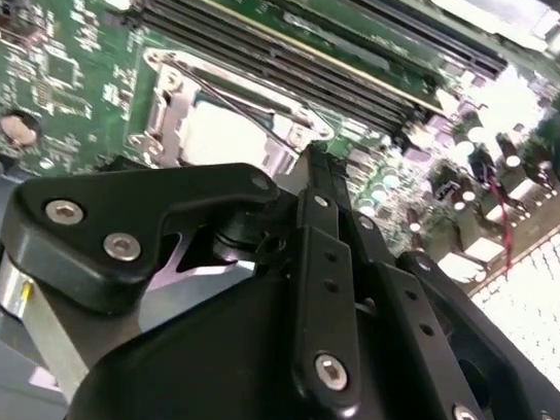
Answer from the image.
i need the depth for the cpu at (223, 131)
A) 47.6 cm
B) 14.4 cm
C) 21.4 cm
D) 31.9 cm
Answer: C
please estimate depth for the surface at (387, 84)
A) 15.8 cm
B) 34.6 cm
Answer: A
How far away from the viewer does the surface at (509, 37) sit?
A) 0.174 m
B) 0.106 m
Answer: B
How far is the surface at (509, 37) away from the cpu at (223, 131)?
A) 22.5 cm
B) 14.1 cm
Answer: B
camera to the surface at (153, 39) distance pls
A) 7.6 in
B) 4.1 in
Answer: A
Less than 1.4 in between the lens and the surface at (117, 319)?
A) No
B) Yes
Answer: A
